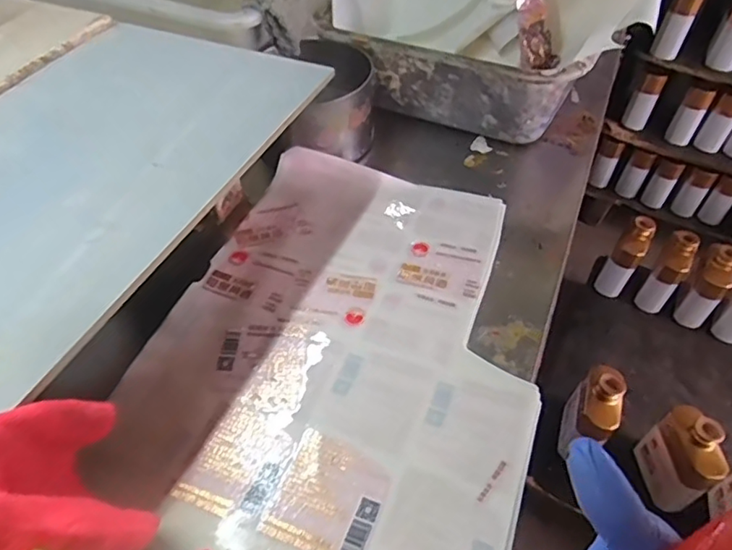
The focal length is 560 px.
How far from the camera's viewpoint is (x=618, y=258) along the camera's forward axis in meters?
1.06

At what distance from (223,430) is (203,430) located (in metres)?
0.01

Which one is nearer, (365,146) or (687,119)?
(365,146)

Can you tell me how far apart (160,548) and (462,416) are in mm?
215

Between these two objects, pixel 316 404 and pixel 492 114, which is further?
pixel 492 114

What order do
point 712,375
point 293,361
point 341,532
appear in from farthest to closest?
point 712,375, point 293,361, point 341,532

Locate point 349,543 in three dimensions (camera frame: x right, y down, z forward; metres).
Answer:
(-0.011, 0.167, 0.348)

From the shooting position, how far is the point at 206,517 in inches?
14.15

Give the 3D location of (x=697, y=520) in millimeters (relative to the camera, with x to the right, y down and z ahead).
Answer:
(519, 384, 873)

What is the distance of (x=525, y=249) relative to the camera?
517 mm

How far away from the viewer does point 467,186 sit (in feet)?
1.90

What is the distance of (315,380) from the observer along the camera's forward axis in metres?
0.43

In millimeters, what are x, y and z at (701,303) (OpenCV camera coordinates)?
(625, 53, 1038)

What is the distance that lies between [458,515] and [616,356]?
79.1 cm

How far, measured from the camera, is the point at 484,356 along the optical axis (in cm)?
43.7

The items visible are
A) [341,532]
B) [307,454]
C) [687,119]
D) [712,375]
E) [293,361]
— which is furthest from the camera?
[687,119]

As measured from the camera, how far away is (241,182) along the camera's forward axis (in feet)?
1.97

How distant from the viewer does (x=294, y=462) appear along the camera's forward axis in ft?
1.27

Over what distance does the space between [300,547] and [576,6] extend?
29.63 inches

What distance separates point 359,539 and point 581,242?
3.694 feet

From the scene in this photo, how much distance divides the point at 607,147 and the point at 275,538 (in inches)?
49.07

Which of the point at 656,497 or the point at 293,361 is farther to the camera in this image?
the point at 656,497

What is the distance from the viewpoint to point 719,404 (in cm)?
99.3
